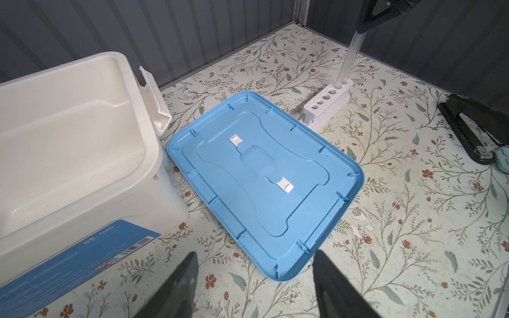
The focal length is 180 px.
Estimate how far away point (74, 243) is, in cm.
17.4
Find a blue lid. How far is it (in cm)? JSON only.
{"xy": [278, 184], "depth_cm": 32.5}
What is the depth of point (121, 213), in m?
0.182
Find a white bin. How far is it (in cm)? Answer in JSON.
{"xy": [83, 176], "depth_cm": 34.5}
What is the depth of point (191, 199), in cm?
32.3
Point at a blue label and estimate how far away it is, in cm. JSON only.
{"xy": [61, 274], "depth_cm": 20.1}
